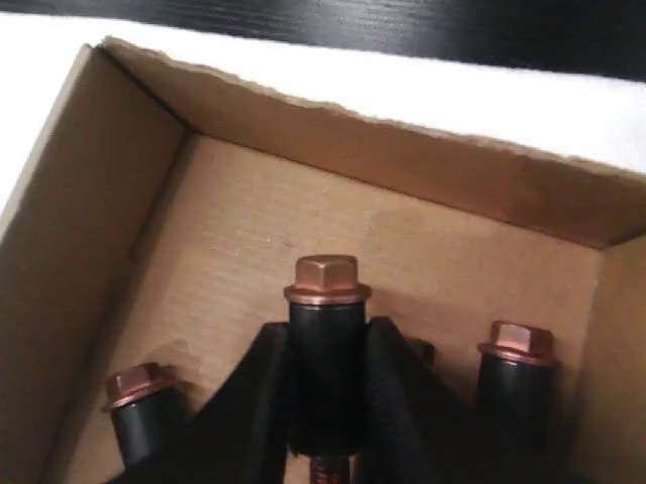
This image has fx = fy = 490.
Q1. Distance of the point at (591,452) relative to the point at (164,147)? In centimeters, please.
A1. around 14.5 centimeters

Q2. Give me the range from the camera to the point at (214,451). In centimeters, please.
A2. around 7.6 centimeters

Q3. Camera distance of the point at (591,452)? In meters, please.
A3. around 0.123 meters

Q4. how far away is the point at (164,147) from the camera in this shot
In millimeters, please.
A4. around 155 millimeters

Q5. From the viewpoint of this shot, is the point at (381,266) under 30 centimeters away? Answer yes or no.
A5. yes

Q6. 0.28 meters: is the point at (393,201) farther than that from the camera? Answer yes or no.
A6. no

